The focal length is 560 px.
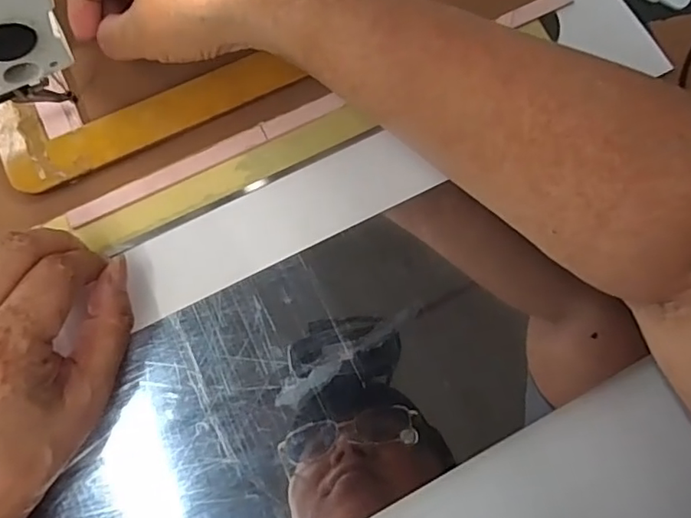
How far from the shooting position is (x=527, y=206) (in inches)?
9.15

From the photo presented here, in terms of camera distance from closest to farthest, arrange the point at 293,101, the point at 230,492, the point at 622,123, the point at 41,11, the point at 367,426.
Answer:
the point at 41,11, the point at 622,123, the point at 230,492, the point at 293,101, the point at 367,426

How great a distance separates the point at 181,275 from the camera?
288 mm

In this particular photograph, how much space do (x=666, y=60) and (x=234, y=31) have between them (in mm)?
249

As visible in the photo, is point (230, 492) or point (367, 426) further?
point (367, 426)

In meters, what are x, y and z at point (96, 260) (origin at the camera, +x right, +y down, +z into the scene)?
(-0.114, -0.001, 0.253)

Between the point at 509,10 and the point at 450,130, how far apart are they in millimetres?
141

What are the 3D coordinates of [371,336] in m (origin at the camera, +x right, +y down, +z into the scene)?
(0.012, 0.036, 0.286)

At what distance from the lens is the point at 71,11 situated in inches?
11.01

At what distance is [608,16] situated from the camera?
0.322 m

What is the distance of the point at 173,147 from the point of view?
296 millimetres

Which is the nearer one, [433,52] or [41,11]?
[41,11]

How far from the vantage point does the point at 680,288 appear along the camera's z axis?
224 millimetres

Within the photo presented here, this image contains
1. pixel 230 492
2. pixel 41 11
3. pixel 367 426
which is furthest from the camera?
pixel 367 426

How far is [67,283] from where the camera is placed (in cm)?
22.8

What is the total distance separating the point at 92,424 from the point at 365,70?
0.620ft

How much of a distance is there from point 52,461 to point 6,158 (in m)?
0.149

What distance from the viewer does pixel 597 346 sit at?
313 millimetres

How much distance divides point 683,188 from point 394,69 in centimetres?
11.3

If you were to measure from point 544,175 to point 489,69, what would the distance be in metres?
0.046

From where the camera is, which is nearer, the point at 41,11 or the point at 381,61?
the point at 41,11

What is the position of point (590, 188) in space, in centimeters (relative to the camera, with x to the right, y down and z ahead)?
(9.2, -2.8, 21.3)

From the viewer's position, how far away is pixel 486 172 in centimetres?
23.2
